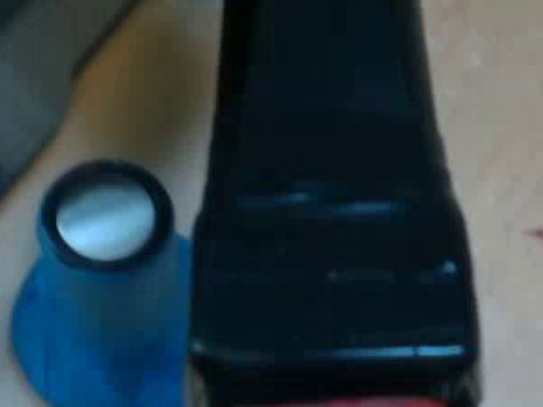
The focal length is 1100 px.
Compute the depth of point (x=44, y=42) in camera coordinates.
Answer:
25.2 cm
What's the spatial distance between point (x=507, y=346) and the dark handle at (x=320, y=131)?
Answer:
17.5 cm
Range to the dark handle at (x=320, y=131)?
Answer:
10.7 cm
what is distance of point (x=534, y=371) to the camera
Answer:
26.6 cm
